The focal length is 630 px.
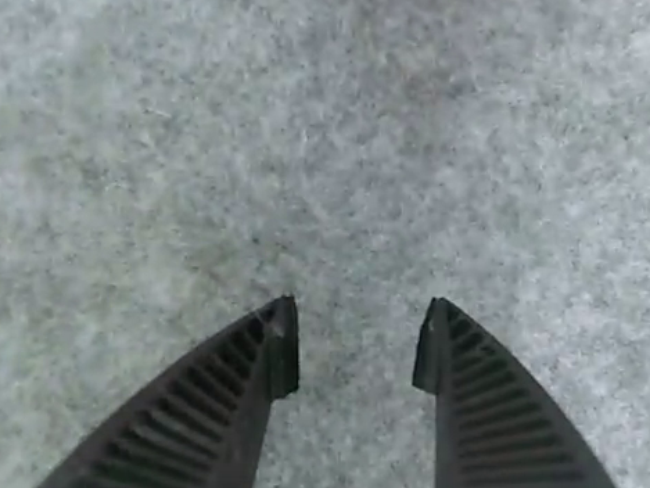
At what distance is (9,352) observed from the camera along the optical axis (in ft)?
0.432

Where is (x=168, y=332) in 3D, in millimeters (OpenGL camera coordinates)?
(-34, -19, -137)

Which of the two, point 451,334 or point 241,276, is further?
point 241,276

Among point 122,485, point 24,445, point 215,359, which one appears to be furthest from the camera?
point 24,445

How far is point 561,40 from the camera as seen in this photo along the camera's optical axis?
155mm

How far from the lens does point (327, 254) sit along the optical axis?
0.470ft

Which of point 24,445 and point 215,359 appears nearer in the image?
point 215,359

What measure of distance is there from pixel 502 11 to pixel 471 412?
0.101 meters

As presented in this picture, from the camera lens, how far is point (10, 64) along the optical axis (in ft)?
0.441

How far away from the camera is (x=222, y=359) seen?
109mm

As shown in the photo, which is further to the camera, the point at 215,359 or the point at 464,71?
the point at 464,71

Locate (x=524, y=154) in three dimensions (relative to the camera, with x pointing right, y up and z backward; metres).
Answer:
(0.048, 0.022, -0.152)

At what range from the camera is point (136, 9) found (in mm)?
138

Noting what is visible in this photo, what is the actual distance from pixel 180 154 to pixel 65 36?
36 mm

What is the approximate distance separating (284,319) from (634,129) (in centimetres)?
10.2

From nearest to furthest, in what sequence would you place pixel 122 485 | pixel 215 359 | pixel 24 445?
pixel 122 485 < pixel 215 359 < pixel 24 445

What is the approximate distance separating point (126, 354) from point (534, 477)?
8.6 centimetres

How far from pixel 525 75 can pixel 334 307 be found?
0.241ft

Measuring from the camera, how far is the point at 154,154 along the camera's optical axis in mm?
138

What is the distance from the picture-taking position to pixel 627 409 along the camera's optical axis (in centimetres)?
15.4

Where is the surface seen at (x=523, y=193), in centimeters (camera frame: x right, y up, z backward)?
(4.8, 1.2, -15.2)

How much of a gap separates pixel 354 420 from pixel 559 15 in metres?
0.110

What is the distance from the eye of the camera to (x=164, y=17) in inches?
5.48
